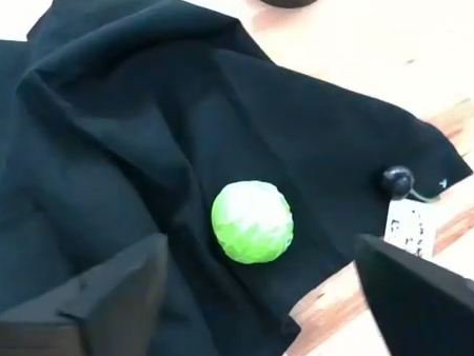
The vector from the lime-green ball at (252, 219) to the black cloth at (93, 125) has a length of 102 millimeters.
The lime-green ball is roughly 46 millimeters across.
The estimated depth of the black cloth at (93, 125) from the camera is 188 millimeters.
